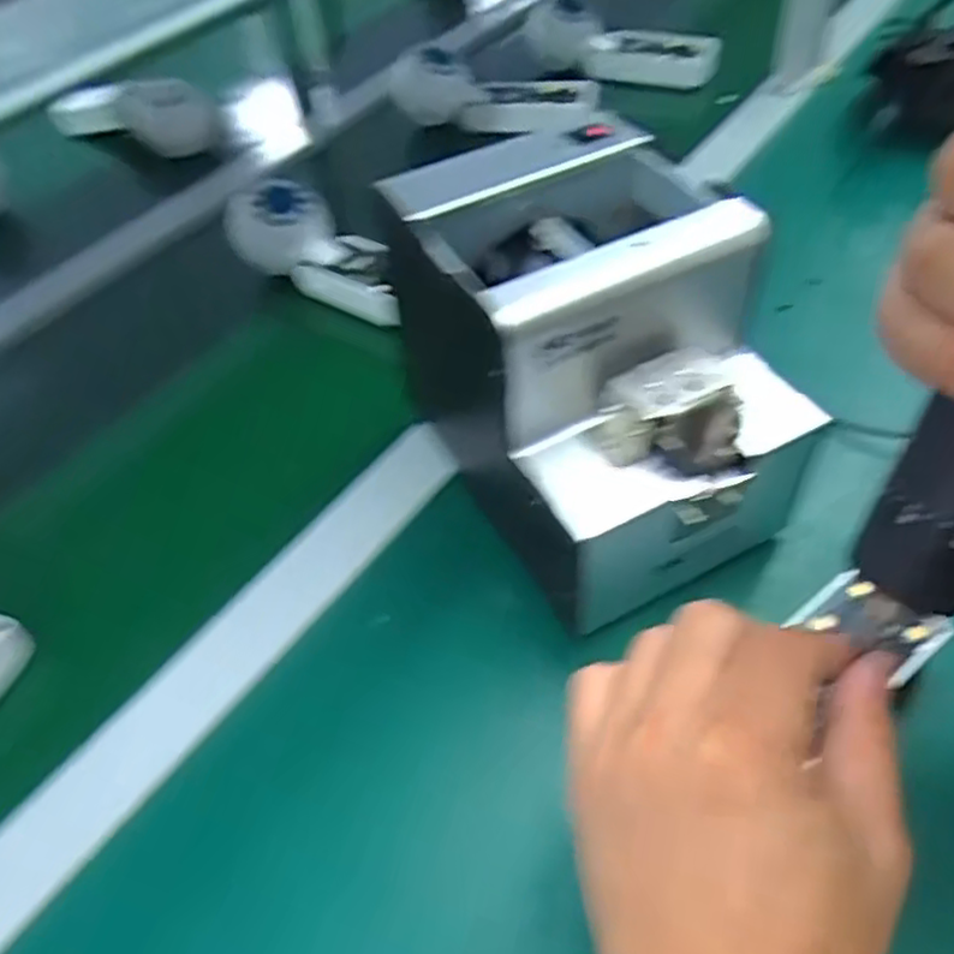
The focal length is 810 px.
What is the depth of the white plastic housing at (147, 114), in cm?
73.2
